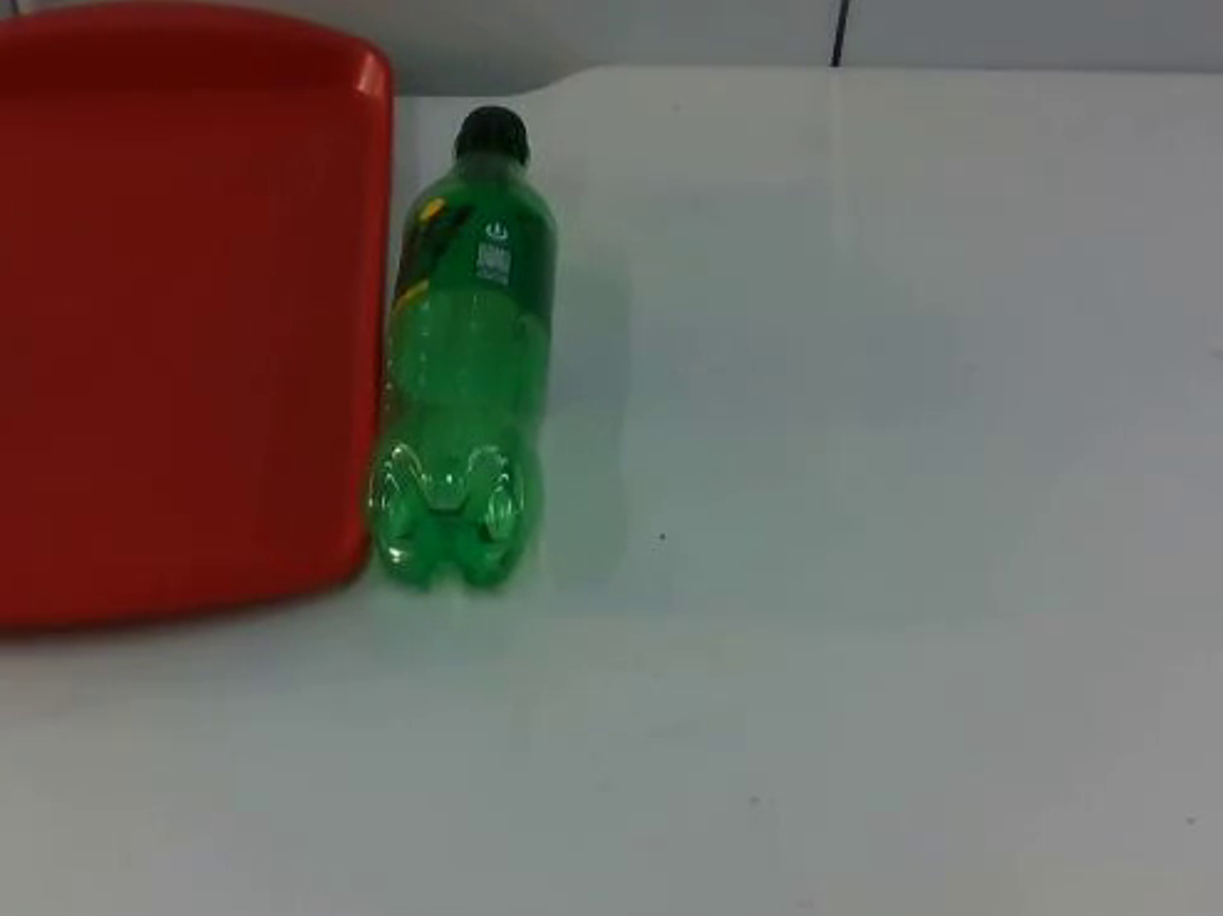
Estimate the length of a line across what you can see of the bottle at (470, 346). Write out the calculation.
True size ≈ 5.7 cm
Opposite edges: (387, 341), (545, 351)
Apparent size = √((545 − 387)² + (351 − 341)²) = 158 px
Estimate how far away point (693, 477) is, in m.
0.545
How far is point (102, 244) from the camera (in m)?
0.655
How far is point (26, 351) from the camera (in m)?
0.611
